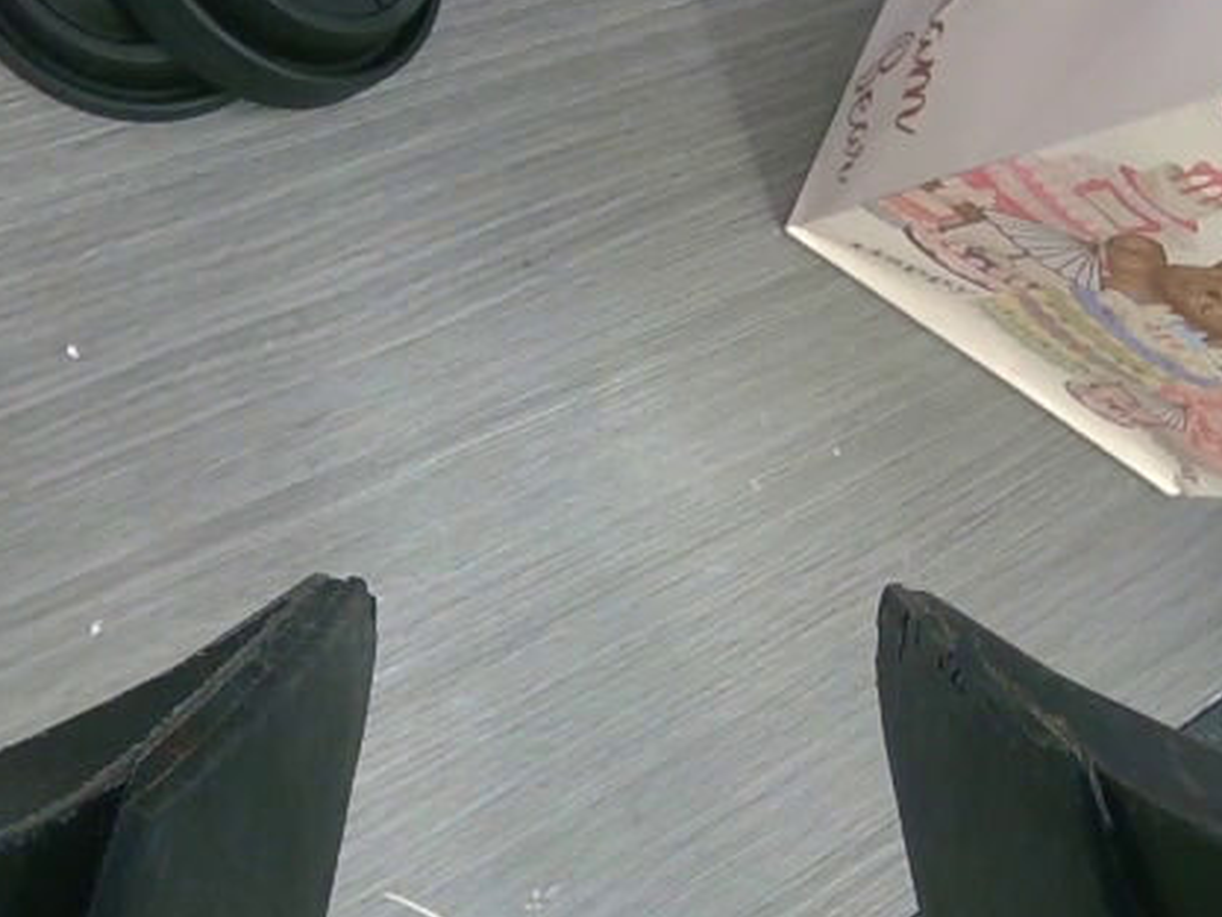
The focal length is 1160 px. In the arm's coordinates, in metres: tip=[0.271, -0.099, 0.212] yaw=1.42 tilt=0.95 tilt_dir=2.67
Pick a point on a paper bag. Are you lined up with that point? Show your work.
Paper bag: pixel (1208, 139)
Spot straight below the gripper: (339, 528)
Error right in the picture ≈ 0.158 m
Error up in the picture ≈ 0.091 m
Picture right, in the arm's axes = (cos(yaw), sin(yaw)) = (cos(1.42), sin(1.42)) = (0.150, 0.989)
Picture up, in the arm's axes = (-sin(yaw), cos(yaw)) = (-0.989, 0.150)
Move = error right × picture right + error up × picture up = 0.158 × (0.150, 0.989) + 0.091 × (-0.989, 0.150) = (-0.066, 0.170) m
New position = tip + move = (0.271, -0.099) + (-0.066, 0.170) = (0.205, 0.071) m
Distance to move = √((-0.066)² + 0.170²) = 0.182 m
Lined up (within 0.02 m)? 0.182 ≥ 0.02, so no
